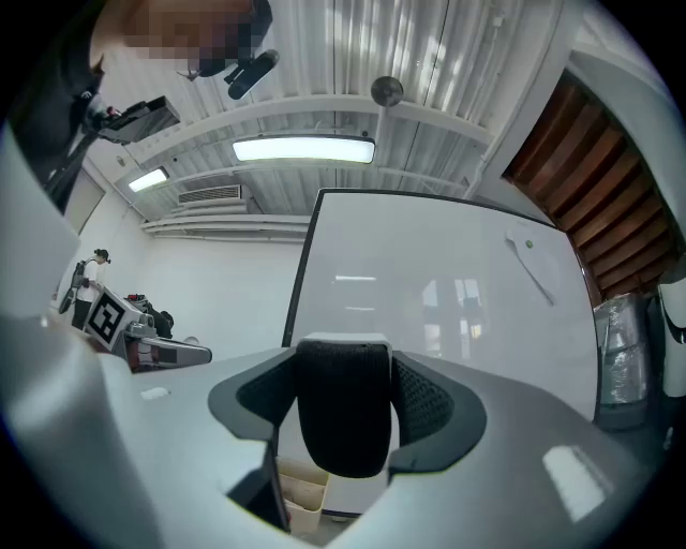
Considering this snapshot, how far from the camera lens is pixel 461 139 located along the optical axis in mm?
1025

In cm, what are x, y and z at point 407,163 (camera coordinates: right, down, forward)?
(63.6, -109.3, 139.3)

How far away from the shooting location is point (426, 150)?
4.017 feet

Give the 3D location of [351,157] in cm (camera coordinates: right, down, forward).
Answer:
(4.9, -89.7, 110.8)

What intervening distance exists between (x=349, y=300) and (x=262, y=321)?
2023mm

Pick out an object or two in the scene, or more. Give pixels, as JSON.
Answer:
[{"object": "eraser", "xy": [343, 417]}]

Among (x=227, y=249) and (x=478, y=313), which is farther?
(x=227, y=249)

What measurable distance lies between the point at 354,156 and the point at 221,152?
1605mm

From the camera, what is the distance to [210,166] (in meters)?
1.50

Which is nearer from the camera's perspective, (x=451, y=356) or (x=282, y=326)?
(x=451, y=356)

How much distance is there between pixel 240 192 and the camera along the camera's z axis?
1716mm

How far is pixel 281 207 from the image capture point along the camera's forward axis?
7.253 ft

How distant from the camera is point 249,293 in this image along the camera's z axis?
82.24 inches

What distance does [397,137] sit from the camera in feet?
3.90

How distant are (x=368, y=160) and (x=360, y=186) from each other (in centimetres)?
63.9

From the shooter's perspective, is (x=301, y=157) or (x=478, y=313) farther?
(x=301, y=157)

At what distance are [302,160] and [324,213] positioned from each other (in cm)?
123.2

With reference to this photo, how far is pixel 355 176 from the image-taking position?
5.363 ft
